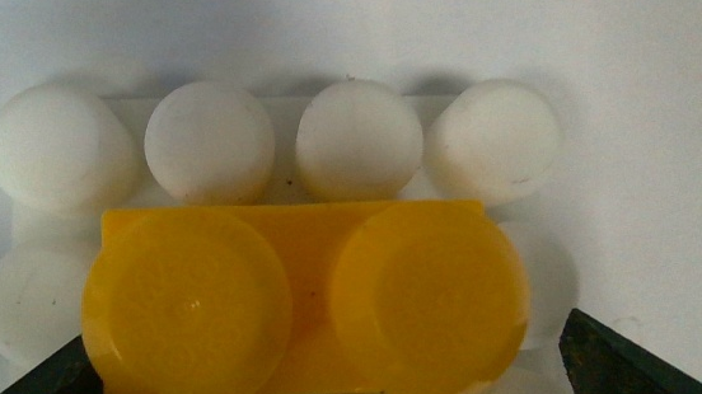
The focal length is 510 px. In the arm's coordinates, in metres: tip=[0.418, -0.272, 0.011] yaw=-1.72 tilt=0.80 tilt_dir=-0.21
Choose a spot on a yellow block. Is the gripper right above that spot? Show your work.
Yellow block: pixel (302, 309)
Where the gripper would land: (345, 325)
Offset right in the picture ≈ -0.011 m
Offset up in the picture ≈ 0.000 m
Picture right, in the arm's axes = (cos(yaw), sin(yaw)) = (cos(-1.72), sin(-1.72)) = (-0.149, -0.989)
Picture up, in the arm's axes = (-sin(yaw), cos(yaw)) = (0.989, -0.149)
Move = offset right × picture right + offset up × picture up = -0.011 × (-0.149, -0.989) + 0.000 × (0.989, -0.149) = (0.002, 0.011) m
New position = tip + move = (0.418, -0.272) + (0.002, 0.011) = (0.420, -0.261) m
Length of the move = √(0.002² + 0.011²) = 0.011 m
Lined up (within 0.02 m)? 0.011 < 0.02, so yes
